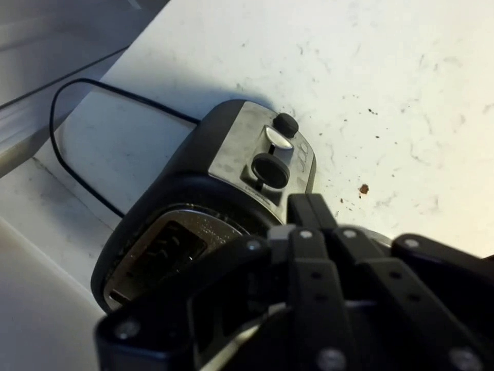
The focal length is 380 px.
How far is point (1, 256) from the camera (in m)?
0.48
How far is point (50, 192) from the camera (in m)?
0.56
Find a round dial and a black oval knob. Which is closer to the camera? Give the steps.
Round dial: at (286, 125), depth ~ 40.0 cm
Black oval knob: at (270, 170), depth ~ 32.1 cm
Depths: 32.1 < 40.0
Answer: black oval knob
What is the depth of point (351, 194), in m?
0.48
